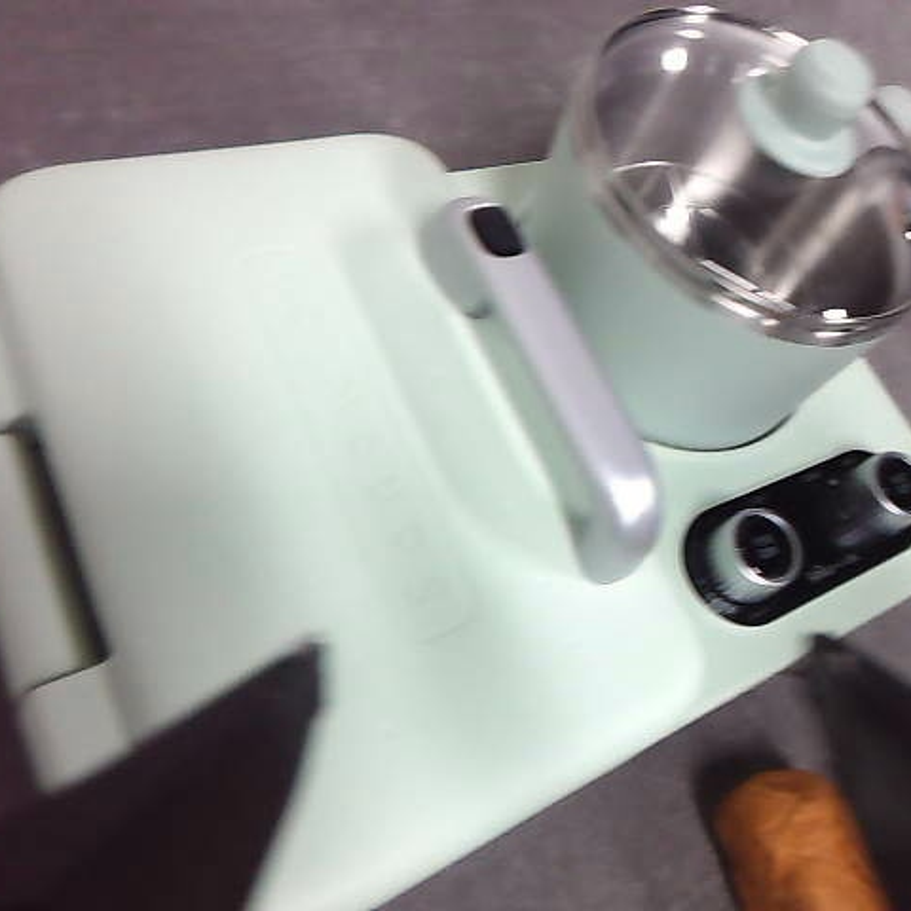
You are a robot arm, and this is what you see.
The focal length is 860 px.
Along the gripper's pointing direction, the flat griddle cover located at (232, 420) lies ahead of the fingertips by 0.15 m.
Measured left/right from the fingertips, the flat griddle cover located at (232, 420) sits 0.10 m left.
